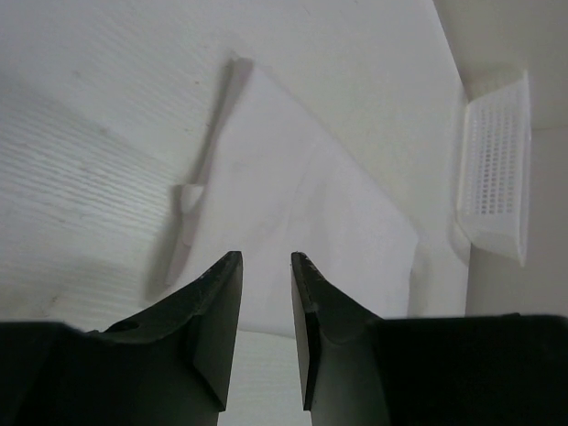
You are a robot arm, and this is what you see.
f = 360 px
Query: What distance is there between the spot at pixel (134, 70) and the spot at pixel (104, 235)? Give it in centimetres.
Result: 8.3
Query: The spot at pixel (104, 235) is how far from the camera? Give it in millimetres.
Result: 165
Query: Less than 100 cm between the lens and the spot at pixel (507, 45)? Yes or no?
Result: yes
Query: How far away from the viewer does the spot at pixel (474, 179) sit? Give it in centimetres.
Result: 69.0
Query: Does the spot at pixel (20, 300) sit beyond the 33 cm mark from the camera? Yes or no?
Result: no
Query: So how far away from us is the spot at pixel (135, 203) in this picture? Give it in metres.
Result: 0.177
